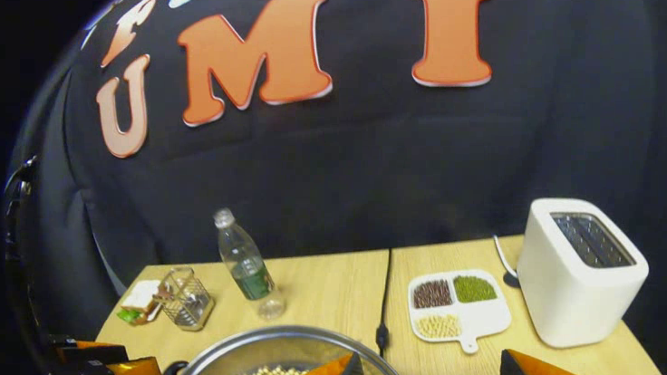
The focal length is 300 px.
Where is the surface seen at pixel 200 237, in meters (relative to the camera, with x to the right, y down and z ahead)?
(-0.359, 0.127, 0.701)

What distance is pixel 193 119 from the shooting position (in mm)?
544

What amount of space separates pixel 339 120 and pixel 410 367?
1.542 ft

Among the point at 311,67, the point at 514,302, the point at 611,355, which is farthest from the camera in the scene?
the point at 311,67

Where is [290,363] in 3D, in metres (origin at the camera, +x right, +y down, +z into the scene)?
(-0.068, 0.222, 0.280)

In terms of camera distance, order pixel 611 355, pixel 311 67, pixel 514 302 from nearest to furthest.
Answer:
pixel 611 355, pixel 514 302, pixel 311 67

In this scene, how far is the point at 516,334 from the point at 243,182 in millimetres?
593

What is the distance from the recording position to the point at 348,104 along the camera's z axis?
51.2cm

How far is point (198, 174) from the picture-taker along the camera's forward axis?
615 millimetres

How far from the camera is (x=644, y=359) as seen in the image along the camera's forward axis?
5.46 inches

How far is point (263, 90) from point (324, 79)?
115 millimetres

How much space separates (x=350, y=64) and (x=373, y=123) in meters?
0.13

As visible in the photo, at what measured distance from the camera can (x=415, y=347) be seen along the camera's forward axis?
0.33 meters

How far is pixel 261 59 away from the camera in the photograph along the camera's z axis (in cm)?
48.0

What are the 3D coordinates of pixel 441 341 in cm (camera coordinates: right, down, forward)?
(13.6, 23.8, 32.2)

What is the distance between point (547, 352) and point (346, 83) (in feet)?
1.88

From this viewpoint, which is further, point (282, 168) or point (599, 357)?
point (282, 168)

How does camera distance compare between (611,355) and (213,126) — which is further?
(213,126)

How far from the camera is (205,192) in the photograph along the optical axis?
0.64 meters

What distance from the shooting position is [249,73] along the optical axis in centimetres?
49.6

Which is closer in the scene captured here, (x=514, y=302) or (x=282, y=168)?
(x=514, y=302)

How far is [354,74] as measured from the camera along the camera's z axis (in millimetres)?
483

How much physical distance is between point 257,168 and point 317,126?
0.16 metres
